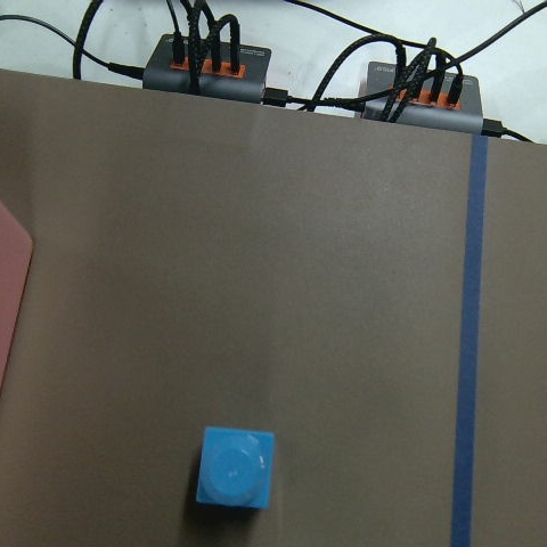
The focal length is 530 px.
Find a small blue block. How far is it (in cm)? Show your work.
Position in the image: (236, 460)
Edge pixels: (231, 506), (239, 430)
Span in the image = √((239 − 231)² + (506 − 430)²) = 76 px
Real span ≈ 3.1 cm
Distance from the camera = focal length × real span / span in the image = 530 × 3.1 / 76 = 21.6 cm
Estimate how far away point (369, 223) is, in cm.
30.8
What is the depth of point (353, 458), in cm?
27.1
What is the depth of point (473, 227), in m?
0.311
